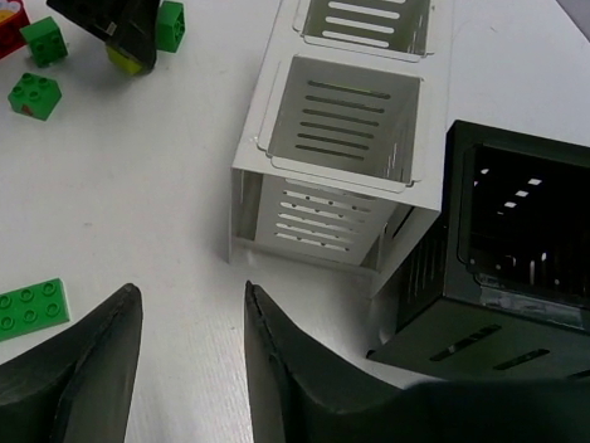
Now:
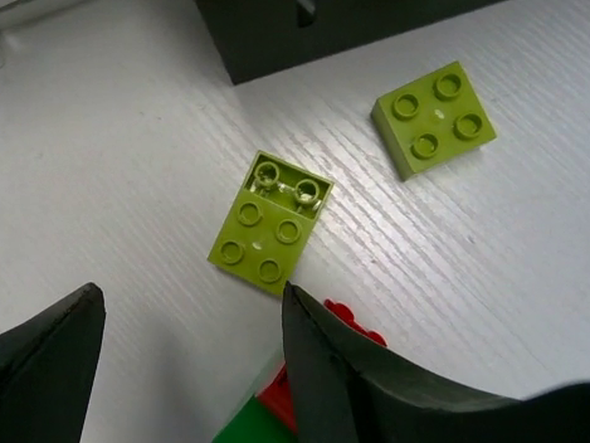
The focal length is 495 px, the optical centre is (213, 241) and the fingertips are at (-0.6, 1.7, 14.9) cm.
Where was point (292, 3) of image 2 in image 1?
[445, 347]
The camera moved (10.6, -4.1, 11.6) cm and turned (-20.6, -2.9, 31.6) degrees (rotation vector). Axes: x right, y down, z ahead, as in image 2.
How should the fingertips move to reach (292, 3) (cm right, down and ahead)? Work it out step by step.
Same point in image 1: (445, 347)
Lens distortion: small
With the camera's turn undone = (445, 347) rotated by (20.6, 2.9, -31.6) degrees = (457, 23)
Disparity in x = 457 - 292 = 165 px
Pixels from centre = 457 - 213 = 244 px
Depth = (focal length · move right - pixels from centre · move ahead) / disparity = (495 · 10.6 - 244 · 11.6) / 165 = (5247 - 2830.4) / 165 = 2416.6 / 165 = 14.6 cm
Right of the camera = (x - centre x) · depth / focal length = (292 - 213) · 14.6 / 495 = 2.3 cm
Down from the camera = (y - centre y) · depth / focal length = (3 - 241) · 14.6 / 495 = -7.0 cm
Offset = (right, down, depth) - fingertips = (2.3, -7.0, 14.6) - (-0.6, 1.7, 14.9) = (2.9, -8.7, -0.3) cm
Would closing now pinch that exact spot? no
